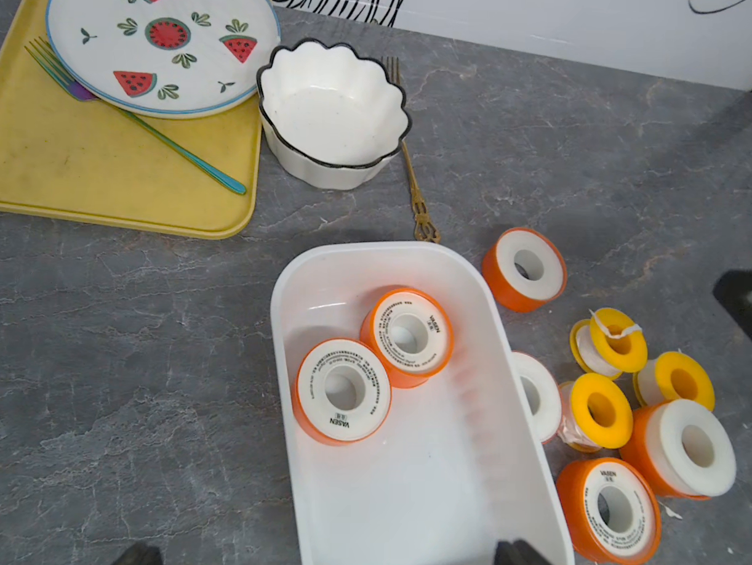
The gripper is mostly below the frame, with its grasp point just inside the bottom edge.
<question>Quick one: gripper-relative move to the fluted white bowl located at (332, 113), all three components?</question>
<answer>0.6 cm right, then 7.8 cm up, then 39.3 cm forward</answer>
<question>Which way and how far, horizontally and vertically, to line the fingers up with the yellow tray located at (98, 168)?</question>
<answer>18.9 cm left, then 4.1 cm up</answer>
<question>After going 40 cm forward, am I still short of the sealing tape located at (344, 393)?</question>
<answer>no</answer>
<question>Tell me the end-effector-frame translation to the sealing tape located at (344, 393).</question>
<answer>1.3 cm right, then 9.1 cm down, then 18.7 cm forward</answer>
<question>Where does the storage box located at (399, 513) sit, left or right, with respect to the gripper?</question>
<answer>right</answer>
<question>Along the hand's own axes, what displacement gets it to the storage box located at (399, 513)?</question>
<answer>5.3 cm right, then 15.9 cm down, then 14.5 cm forward</answer>
